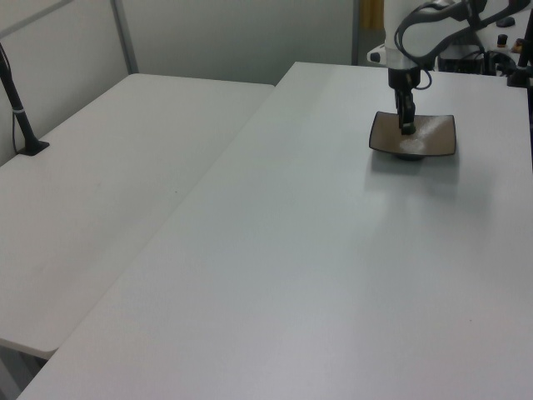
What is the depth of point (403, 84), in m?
1.206
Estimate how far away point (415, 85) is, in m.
1.213
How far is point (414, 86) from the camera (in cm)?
121.1
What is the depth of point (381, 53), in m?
1.200
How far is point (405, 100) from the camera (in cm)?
122.1
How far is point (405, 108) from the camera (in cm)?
121.2
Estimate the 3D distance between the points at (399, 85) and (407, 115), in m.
0.075
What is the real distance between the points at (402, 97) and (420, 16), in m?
0.244
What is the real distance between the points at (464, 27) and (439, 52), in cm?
6.8
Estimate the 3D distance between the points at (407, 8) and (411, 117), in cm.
25.7
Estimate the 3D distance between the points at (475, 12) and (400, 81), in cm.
27.3
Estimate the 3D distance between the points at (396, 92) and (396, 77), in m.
0.069
